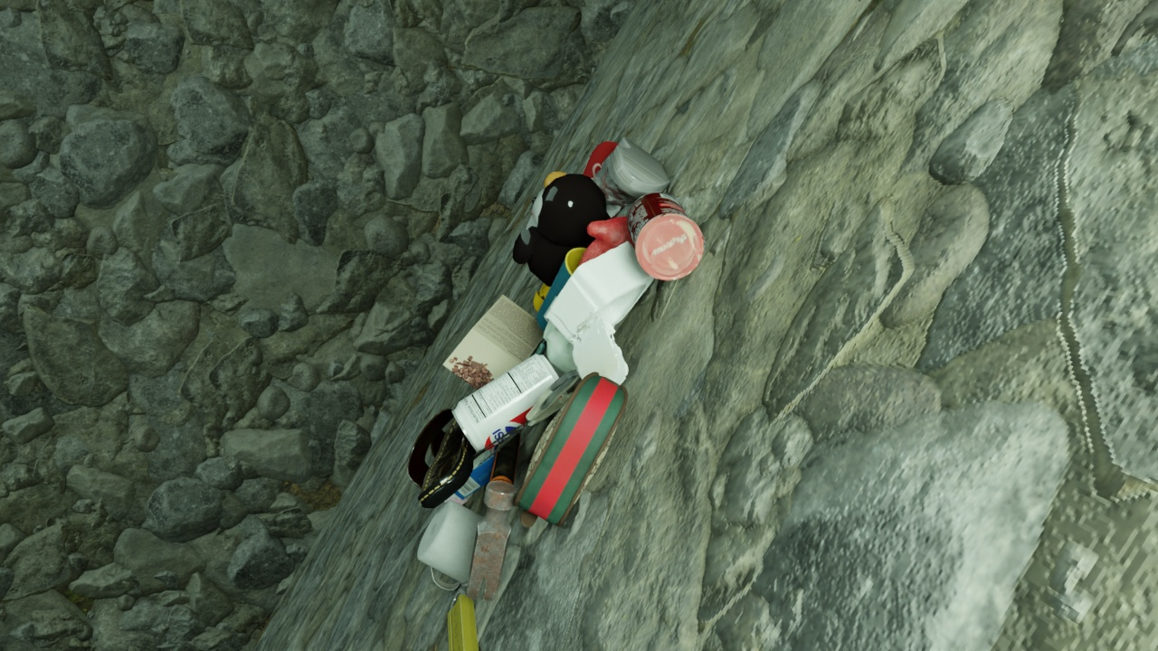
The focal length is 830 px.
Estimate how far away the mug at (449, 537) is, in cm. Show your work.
Endpoints: (468, 508), (438, 572)
Physical size: about 8.6 cm
Apparent size = sqrt((468 - 438)^2 + (572 - 508)^2) = 71 px
Depth = focal length * physical size / apparent size = 830 * 8.6 / 71 = 100.5 cm
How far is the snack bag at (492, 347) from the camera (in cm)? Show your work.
Endpoints: (527, 312), (466, 382)
Physical size: about 14.3 cm
Apparent size = sqrt((527 - 466)^2 + (382 - 312)^2) = 93 px
Depth = focal length * physical size / apparent size = 830 * 14.3 / 93 = 127.6 cm
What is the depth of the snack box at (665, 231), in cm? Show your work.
Endpoints: (664, 193), (664, 281)
Physical size: about 9.6 cm
Apparent size = 281 - 193 = 88 px
Depth = focal length * physical size / apparent size = 830 * 9.6 / 88 = 90.5 cm
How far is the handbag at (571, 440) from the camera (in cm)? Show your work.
Endpoints: (601, 376), (526, 527)
Physical size: about 17.1 cm
Apparent size = sqrt((601 - 526)^2 + (527 - 376)^2) = 169 px
Depth = focal length * physical size / apparent size = 830 * 17.1 / 169 = 84.0 cm
